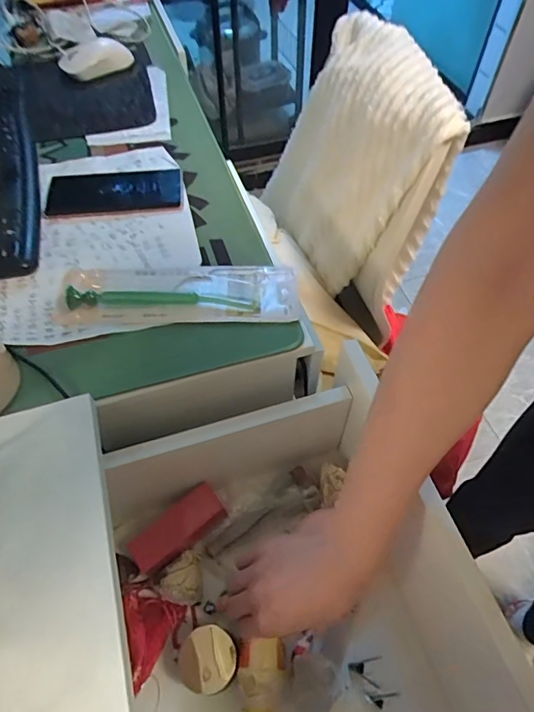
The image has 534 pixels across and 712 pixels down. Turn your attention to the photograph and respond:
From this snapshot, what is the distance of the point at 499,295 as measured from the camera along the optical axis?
0.253 metres

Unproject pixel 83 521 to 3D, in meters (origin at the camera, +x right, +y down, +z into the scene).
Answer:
(-0.133, 0.120, 0.342)

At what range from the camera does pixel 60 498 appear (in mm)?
348

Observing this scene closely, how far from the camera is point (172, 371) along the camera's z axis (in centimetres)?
41.9

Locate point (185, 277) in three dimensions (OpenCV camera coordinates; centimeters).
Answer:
(-8.3, -8.0, 48.5)

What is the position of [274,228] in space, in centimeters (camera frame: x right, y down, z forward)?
(1.2, -21.0, 78.2)

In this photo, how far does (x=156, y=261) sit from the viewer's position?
0.504 m

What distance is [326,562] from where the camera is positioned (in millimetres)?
345

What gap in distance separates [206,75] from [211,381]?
5.082ft

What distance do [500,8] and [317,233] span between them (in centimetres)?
153.1

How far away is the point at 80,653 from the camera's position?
29.1 cm

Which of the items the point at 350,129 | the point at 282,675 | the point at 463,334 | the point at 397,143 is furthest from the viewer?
the point at 350,129

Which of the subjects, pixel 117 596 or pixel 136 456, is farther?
pixel 136 456

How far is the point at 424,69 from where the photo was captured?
55.5cm

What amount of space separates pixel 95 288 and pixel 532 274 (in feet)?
1.231

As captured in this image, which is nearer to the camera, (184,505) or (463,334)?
(463,334)

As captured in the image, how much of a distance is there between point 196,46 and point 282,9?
2.079 feet

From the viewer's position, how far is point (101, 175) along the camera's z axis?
0.590 meters

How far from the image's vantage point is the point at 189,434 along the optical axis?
42.0 centimetres

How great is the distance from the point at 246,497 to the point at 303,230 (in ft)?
1.483

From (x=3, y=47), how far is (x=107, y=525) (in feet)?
2.672

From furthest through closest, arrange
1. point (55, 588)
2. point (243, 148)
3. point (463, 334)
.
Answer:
1. point (243, 148)
2. point (55, 588)
3. point (463, 334)

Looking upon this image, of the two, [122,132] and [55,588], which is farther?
[122,132]
